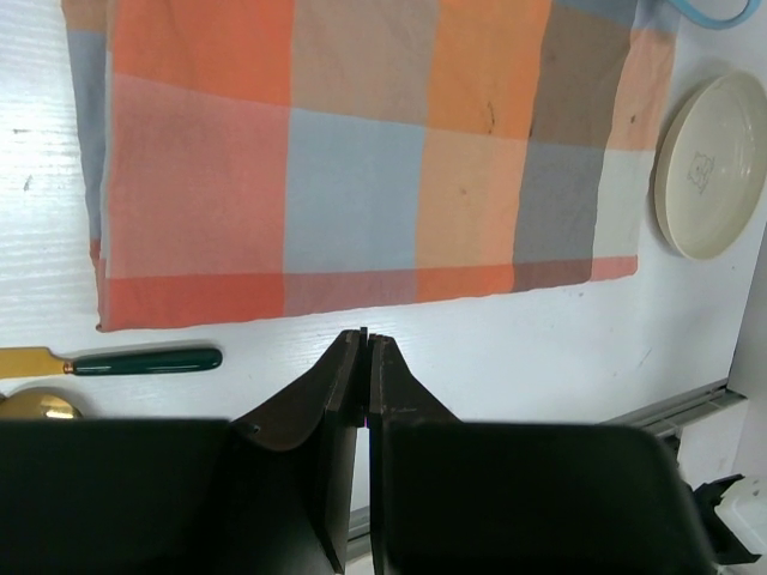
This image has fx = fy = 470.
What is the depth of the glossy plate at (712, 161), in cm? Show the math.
Physical span ≈ 19.3 cm
Edge pixels: (710, 83), (710, 258)
Span in the image = 258 - 83 = 175 px
Depth = focal length · physical span / span in the image = 470 · 19.3 / 175 = 51.8 cm
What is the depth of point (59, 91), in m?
0.232
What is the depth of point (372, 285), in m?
0.344
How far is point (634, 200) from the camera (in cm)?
46.7
